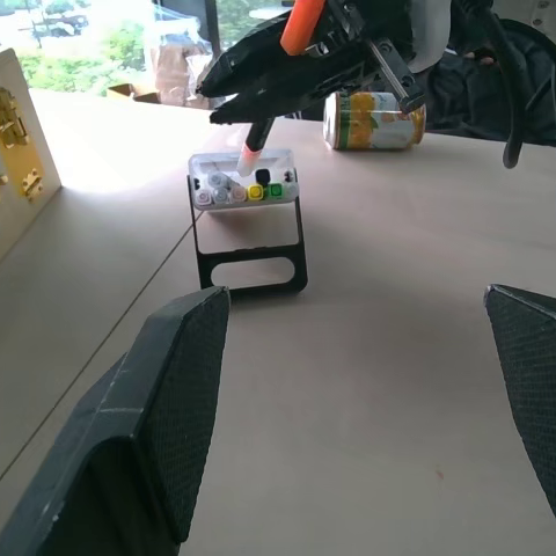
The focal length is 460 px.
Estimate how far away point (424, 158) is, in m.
0.526
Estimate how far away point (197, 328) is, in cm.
8.0
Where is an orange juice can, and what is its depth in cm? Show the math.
Pixel: (361, 121)
Endpoints: (324, 120), (424, 120)
Size in pixels = 424 - 324 = 100 px
Actual size ~ 10.8 cm
Distance = focal length * actual size / size in pixels = 460 * 10.8 / 100 = 49.7 cm
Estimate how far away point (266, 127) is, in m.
0.290
